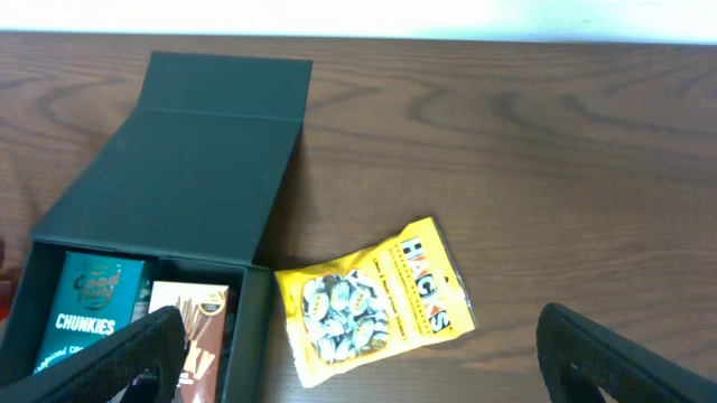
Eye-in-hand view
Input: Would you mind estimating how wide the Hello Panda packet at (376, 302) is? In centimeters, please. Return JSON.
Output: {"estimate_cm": 9.9}
